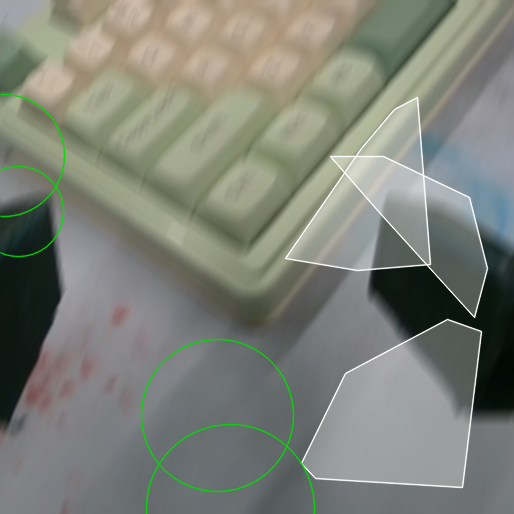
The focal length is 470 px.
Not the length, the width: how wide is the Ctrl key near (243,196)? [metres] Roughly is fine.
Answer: 0.02 metres
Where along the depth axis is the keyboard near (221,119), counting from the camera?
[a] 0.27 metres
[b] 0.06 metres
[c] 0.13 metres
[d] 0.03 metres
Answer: c
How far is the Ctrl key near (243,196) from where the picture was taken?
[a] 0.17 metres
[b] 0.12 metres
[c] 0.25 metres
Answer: b
